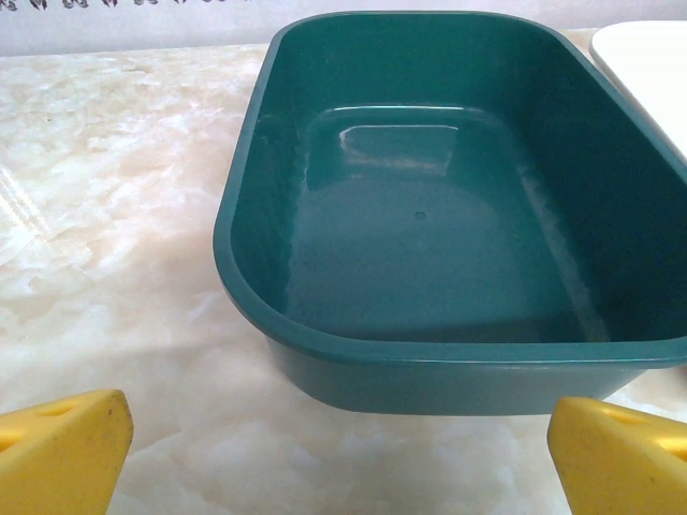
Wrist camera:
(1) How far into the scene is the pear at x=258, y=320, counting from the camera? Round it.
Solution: I can't tell, because I don't see any pear.
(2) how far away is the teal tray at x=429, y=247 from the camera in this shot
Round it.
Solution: Its depth is about 21 centimetres.
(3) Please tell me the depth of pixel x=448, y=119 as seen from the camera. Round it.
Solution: Roughly 29 centimetres.
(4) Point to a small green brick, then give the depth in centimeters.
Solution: I don't see any small green brick in this image.
